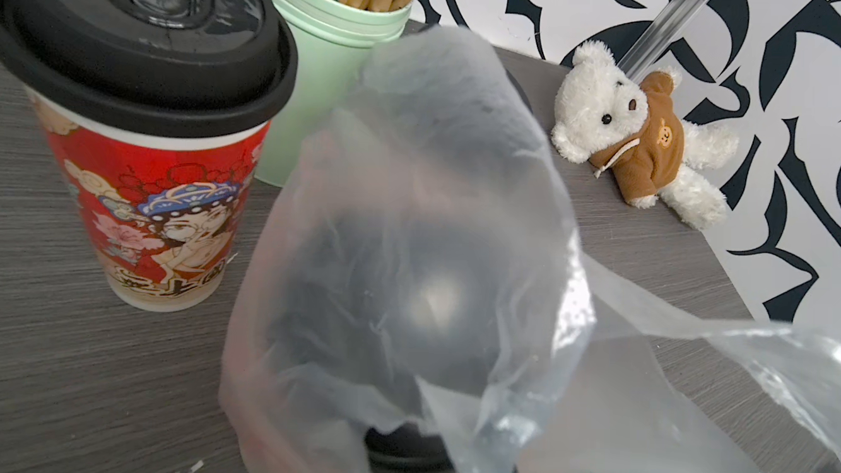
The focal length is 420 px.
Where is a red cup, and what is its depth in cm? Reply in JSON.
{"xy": [134, 24], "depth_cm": 12.8}
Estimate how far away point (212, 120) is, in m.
0.139
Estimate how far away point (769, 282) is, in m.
0.686
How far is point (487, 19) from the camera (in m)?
0.646
